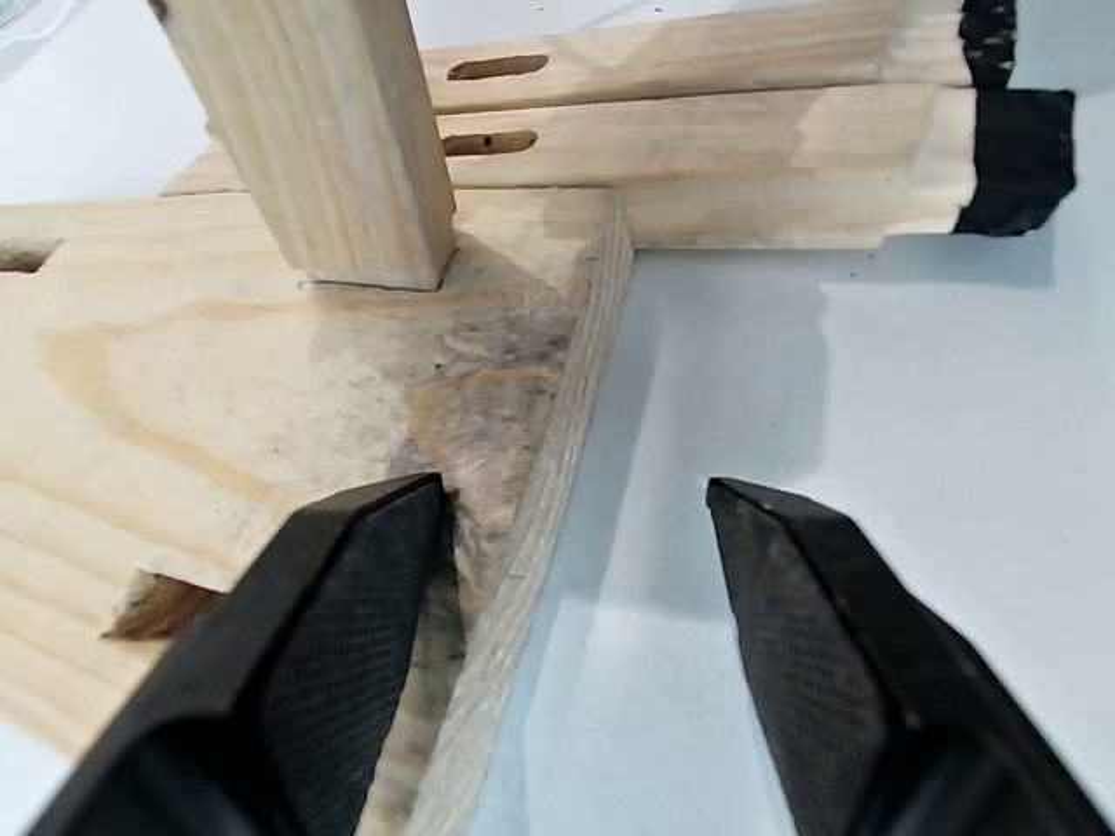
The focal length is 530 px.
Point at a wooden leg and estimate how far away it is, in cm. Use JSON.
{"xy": [310, 87], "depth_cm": 9.6}
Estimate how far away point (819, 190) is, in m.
0.12
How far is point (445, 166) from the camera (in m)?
0.11
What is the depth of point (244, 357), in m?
0.12
